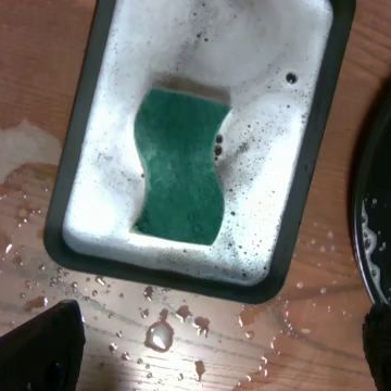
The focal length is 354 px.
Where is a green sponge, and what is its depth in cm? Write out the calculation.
Pixel: (180, 163)
Edge pixels: (174, 241), (183, 93)
Apparent span = sqrt((183 - 174)^2 + (241 - 93)^2) = 148 px
Real span: about 11.3 cm
Distance from the camera = focal length * real span / apparent span = 354 * 11.3 / 148 = 27.0 cm
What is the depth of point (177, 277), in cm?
28.6
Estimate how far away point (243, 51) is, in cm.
28.9
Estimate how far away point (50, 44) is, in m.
0.278
